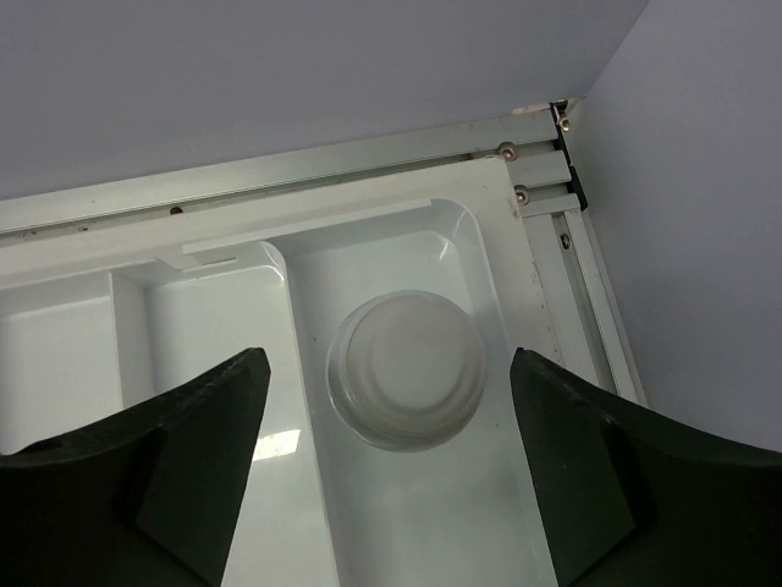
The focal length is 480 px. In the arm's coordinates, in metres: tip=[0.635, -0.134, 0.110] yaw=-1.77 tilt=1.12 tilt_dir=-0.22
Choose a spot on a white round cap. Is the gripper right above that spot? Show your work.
White round cap: at (406, 367)
Spot straight below the gripper: (386, 359)
Gap right in the image ≈ 0.002 m
Gap up in the image ≈ -0.009 m
Image right, in the arm's axes = (cos(yaw), sin(yaw)) = (cos(-1.77), sin(-1.77)) = (-0.198, -0.980)
Image up, in the arm's axes = (-sin(yaw), cos(yaw)) = (0.980, -0.198)
Move = gap right * image right + gap up * image up = 0.002 * (-0.198, -0.980) + (-0.009) * (0.980, -0.198) = (-0.009, 0.000) m
New position = tip + move = (0.635, -0.134) + (-0.009, 0.000) = (0.626, -0.134) m
Distance to move = sqrt((-0.009)^2 + 0.000^2) = 0.009 m
Lined up (within 0.02 m)? 0.009 < 0.02, so yes
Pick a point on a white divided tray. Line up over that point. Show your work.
White divided tray: at (346, 513)
Spot straight below the gripper: (386, 359)
Gap right in the image ≈ -0.016 m
Gap up in the image ≈ -0.061 m
Image right, in the arm's axes = (cos(yaw), sin(yaw)) = (cos(-1.77), sin(-1.77)) = (-0.198, -0.980)
Image up, in the arm's axes = (-sin(yaw), cos(yaw)) = (0.980, -0.198)
Move = gap right * image right + gap up * image up = -0.016 * (-0.198, -0.980) + (-0.061) * (0.980, -0.198) = (-0.057, 0.028) m
New position = tip + move = (0.635, -0.134) + (-0.057, 0.028) = (0.578, -0.106) m
Distance to move = sqrt((-0.057)^2 + 0.028^2) = 0.064 m
Lined up to begin with (within 0.02 m)? 0.064 >= 0.02, so no
